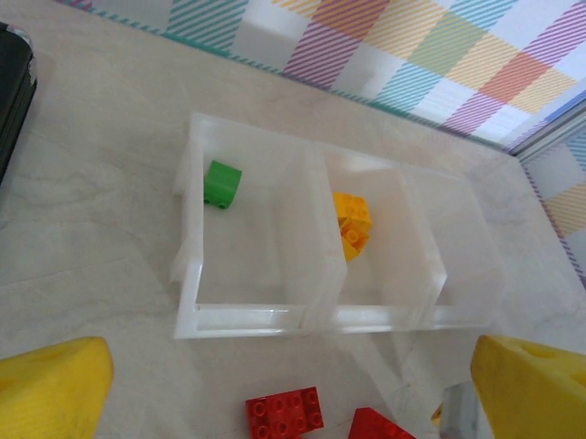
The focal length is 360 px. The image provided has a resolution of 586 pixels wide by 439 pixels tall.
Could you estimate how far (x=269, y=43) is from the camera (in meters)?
0.509

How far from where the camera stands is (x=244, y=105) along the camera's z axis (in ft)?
1.515

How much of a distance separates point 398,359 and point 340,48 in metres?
0.434

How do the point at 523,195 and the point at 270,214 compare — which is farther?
the point at 523,195

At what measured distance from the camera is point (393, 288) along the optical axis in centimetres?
39.2

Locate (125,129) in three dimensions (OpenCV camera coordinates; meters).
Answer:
(-0.164, -0.093, 0.363)

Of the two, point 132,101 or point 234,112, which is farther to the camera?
point 234,112

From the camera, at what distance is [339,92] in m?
0.603

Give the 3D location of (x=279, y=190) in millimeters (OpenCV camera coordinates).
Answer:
(-9, -33, 394)

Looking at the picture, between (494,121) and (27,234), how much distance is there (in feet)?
2.614

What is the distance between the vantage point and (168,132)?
0.386 metres

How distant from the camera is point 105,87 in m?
0.377

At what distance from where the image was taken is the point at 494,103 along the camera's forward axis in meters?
0.681

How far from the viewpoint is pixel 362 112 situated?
22.94 inches

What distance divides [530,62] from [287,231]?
1.824 feet

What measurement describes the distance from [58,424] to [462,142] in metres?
0.764

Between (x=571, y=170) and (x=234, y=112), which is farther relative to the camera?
(x=571, y=170)

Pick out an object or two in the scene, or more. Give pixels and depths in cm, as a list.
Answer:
- green brick (222,183): 34.8 cm
